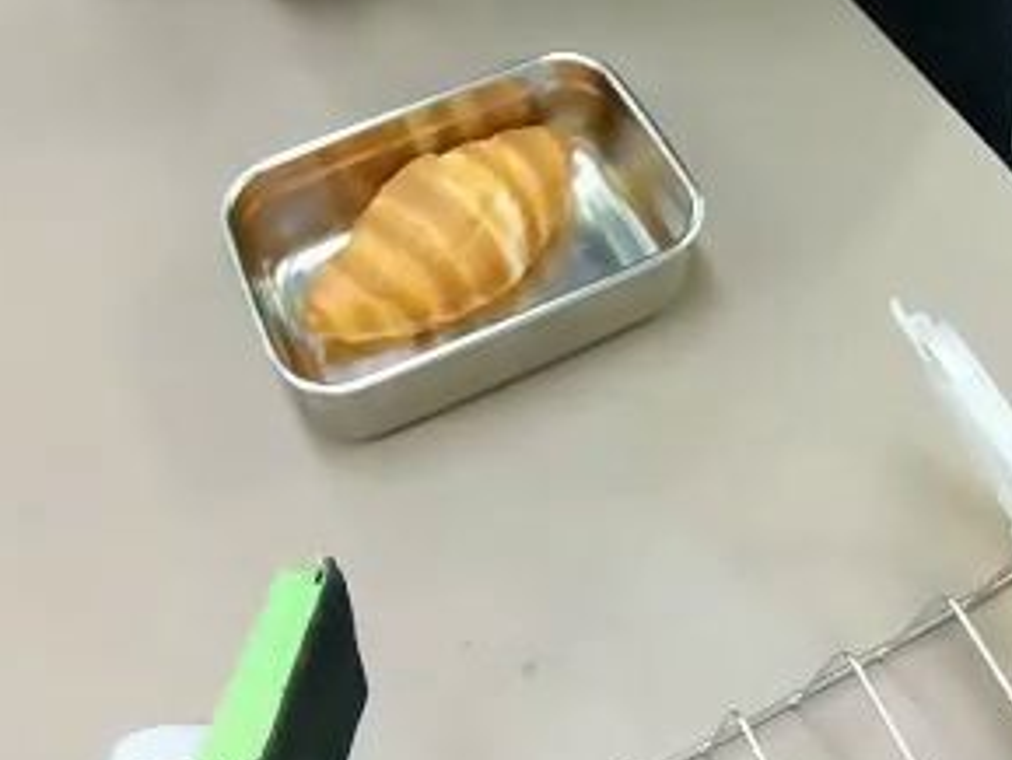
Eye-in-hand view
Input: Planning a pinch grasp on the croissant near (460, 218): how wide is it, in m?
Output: approx. 0.068 m
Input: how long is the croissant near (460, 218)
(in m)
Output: approx. 0.137 m
